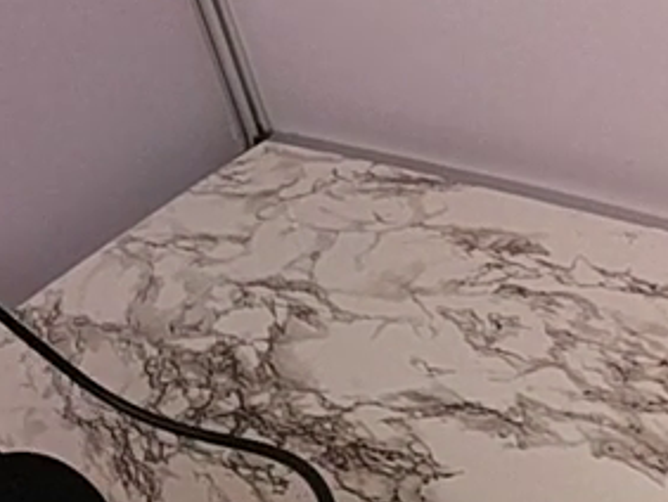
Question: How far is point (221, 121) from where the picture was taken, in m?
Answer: 1.014 m.

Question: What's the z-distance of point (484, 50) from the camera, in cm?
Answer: 70.2 cm.

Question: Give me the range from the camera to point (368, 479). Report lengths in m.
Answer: 0.478 m.

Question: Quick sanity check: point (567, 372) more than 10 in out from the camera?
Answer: Yes.

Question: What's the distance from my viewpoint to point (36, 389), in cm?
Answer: 65.7 cm.

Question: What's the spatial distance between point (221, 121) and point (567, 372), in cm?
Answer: 63.0 cm.

